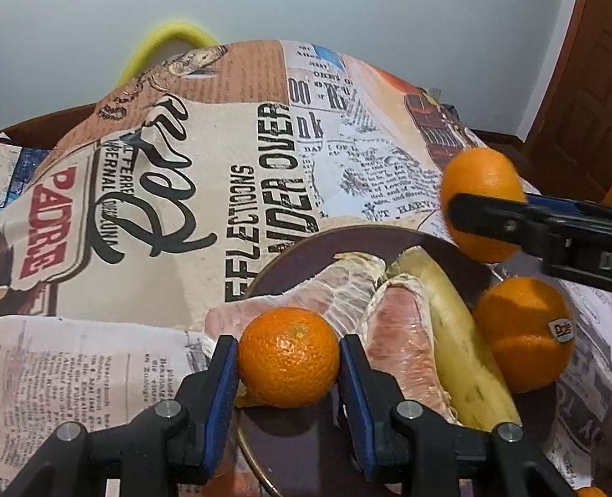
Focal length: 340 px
How far apart, point to point, are the surface at x=373, y=299 and the surface at x=83, y=384 (millimeters)? Answer in a sentence.
Answer:
As the crow flies, the surface at x=373, y=299 to the surface at x=83, y=384 is 144 millimeters.
Of the surface at x=373, y=299 and the surface at x=519, y=213, which lies nearer to the camera? Answer in a sentence.
Answer:
Looking at the surface at x=373, y=299 and the surface at x=519, y=213, what sits nearer the lens is the surface at x=519, y=213.
So which is further, the surface at x=556, y=121 or the surface at x=411, y=231? Answer in a sentence.
Answer:
In terms of distance to the camera, between the surface at x=556, y=121 and the surface at x=411, y=231 the larger belongs to the surface at x=556, y=121.
How far away does the surface at x=467, y=31 sit from the point where this was shot (millimeters)? Answer in a sentence.
Answer:
In this image, the depth of the surface at x=467, y=31 is roughly 1331 millimeters.
how far away is the surface at x=83, y=384 from the camera in this shot
Measure in millimeters. Answer in a sentence.
Answer:
The depth at the surface at x=83, y=384 is 128 millimeters.
Camera-to-surface at x=152, y=350 range (millimeters)? Answer in a sentence.
Answer:
From where the picture was taken, the surface at x=152, y=350 is about 150 millimeters away.
